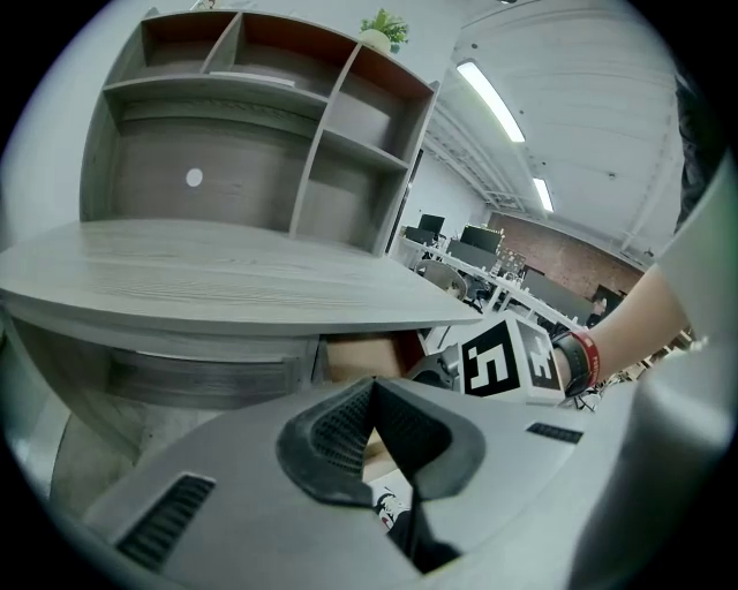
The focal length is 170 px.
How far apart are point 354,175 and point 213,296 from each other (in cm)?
50.1

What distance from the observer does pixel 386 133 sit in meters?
0.43

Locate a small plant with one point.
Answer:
(384, 25)

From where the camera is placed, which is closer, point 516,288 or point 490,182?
point 516,288

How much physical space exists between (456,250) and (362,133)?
227.9 centimetres

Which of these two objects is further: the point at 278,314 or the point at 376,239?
the point at 376,239

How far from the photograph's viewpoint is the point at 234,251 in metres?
0.21

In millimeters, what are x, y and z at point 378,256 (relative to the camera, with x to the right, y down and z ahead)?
(35, -107, 499)

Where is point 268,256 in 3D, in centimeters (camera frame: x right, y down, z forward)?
(-14.7, -5.5, 23.7)

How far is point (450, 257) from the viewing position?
7.638ft

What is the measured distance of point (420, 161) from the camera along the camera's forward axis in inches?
108.72

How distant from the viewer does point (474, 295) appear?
8.341 ft

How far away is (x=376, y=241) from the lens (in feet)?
1.69

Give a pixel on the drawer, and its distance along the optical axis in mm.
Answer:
(362, 355), 294 mm

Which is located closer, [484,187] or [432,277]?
[432,277]

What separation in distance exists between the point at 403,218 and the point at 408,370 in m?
3.36

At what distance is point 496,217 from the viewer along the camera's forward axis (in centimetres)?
384.4

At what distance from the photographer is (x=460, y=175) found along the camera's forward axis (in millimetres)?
3080

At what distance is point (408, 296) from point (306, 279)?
0.15m
